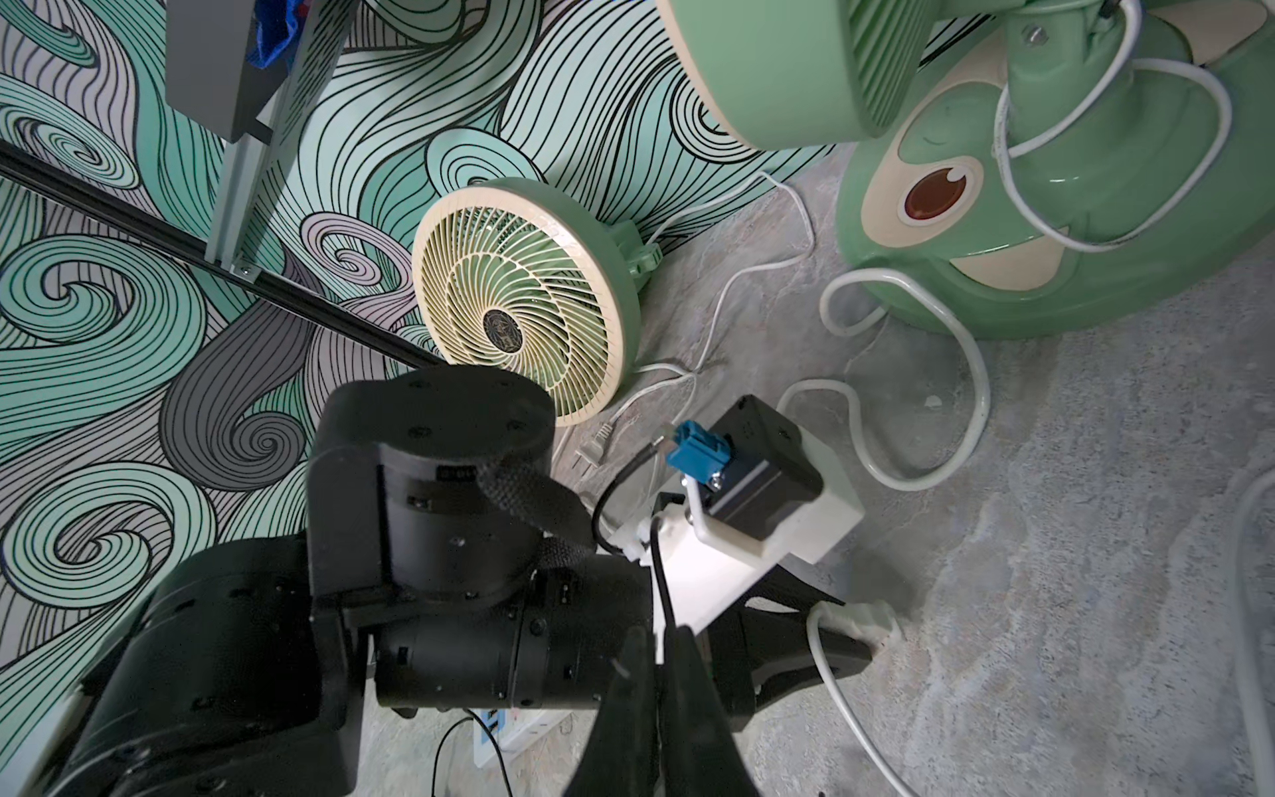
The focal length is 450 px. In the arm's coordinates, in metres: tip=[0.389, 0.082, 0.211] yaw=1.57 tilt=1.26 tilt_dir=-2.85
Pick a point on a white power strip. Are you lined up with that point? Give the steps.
White power strip: at (520, 726)
Spot straight below the gripper: (938, 724)
Gap right in the picture ≈ -0.296 m
Gap up in the picture ≈ 0.010 m
Picture right, in the arm's axes = (cos(yaw), sin(yaw)) = (cos(1.57), sin(1.57)) = (0.001, 1.000)
Picture up, in the arm's axes = (-sin(yaw), cos(yaw)) = (-1.000, 0.001)
Move = gap right × picture right + gap up × picture up = -0.296 × (0.001, 1.000) + 0.010 × (-1.000, 0.001) = (-0.010, -0.296) m
New position = tip + move = (0.389, 0.082) + (-0.010, -0.296) = (0.379, -0.214) m
Length of the move = √((-0.010)² + (-0.296)²) = 0.296 m
Lined up (within 0.02 m)? 0.296 ≥ 0.02, so no
